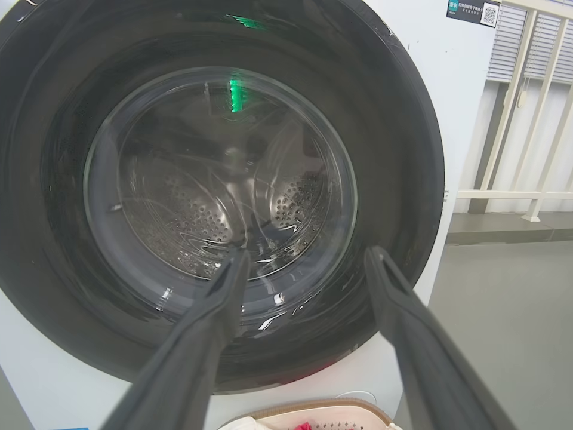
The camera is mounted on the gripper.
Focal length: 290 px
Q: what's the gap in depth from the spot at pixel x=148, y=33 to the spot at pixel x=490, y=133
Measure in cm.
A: 127.7
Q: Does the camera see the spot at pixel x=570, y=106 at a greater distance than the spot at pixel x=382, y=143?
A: yes
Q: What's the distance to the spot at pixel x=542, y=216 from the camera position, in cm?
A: 163.0
